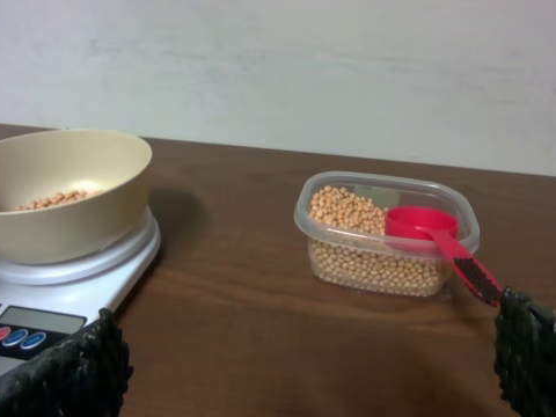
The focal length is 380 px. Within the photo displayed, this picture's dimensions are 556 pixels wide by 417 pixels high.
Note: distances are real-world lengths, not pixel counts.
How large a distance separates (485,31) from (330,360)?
464 mm

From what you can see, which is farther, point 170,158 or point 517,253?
point 170,158

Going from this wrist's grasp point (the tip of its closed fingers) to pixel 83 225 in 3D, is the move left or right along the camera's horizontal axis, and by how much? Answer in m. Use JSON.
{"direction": "left", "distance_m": 0.153}

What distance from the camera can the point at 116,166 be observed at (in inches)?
15.91

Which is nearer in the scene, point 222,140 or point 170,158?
point 170,158

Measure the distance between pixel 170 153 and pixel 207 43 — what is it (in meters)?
0.18

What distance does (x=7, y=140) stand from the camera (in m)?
0.38

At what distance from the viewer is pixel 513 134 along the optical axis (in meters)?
0.54

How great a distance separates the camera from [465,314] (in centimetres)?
32.0

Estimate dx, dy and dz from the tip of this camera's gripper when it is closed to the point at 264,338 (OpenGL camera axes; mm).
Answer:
(-15, -69, -204)

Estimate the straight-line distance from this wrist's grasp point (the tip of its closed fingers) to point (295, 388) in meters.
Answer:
0.19

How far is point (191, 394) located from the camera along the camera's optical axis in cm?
25.9

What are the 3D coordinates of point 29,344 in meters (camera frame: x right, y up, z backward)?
(-0.174, -0.096, -0.272)

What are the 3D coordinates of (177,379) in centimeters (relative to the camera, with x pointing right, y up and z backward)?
(-7.0, -12.1, -26.9)

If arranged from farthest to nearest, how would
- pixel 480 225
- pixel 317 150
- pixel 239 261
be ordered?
pixel 317 150, pixel 480 225, pixel 239 261

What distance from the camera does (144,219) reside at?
0.37 m

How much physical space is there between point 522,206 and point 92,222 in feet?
1.65

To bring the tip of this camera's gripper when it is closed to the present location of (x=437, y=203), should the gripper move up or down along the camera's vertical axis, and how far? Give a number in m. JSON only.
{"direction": "up", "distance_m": 0.040}

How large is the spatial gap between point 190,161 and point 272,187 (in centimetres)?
14.9

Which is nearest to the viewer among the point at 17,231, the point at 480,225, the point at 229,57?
the point at 17,231

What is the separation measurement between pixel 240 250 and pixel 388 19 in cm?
36.4

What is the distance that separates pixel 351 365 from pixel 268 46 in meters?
0.44

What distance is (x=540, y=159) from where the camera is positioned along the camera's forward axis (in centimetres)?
55.0

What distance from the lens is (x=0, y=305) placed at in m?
0.30

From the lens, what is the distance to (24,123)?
69.1 cm

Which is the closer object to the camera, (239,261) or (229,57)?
(239,261)

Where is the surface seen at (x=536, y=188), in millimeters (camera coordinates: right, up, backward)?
(377, 30, -524)
